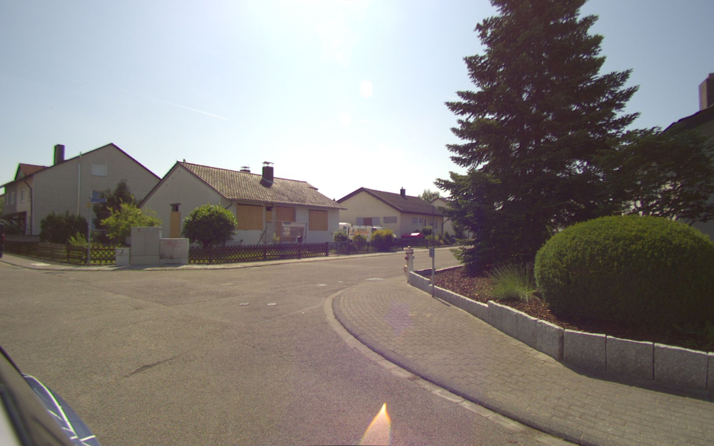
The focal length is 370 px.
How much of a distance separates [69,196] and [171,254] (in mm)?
27027

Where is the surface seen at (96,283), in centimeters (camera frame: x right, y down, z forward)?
(-715, 168, 1040)

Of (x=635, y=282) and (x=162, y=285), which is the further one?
(x=162, y=285)

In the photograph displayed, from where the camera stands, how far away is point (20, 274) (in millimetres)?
12943

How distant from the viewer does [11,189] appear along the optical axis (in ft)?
127

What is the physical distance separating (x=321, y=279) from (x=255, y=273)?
2975 mm

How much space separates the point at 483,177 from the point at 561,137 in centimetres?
278

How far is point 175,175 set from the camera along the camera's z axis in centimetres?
2563

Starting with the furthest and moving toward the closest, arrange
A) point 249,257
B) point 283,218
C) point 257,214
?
point 283,218
point 257,214
point 249,257

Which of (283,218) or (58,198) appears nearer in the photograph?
(283,218)

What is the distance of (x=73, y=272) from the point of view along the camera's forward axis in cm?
1374

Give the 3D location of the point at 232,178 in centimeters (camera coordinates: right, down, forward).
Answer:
(-864, -307, 2699)

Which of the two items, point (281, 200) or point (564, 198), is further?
point (281, 200)

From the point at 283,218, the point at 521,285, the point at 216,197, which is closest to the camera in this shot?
the point at 521,285

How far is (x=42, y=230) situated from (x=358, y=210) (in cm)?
2914

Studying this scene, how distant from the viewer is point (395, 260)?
19.7 metres

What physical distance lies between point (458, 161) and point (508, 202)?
91.0 inches

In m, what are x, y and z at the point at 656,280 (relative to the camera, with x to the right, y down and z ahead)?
(3.73, 0.69, 4.53)

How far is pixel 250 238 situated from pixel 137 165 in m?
23.6

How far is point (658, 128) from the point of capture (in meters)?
6.65

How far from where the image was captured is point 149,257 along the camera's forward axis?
15.9m

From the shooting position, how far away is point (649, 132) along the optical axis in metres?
7.14

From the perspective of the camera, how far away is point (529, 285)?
689 cm
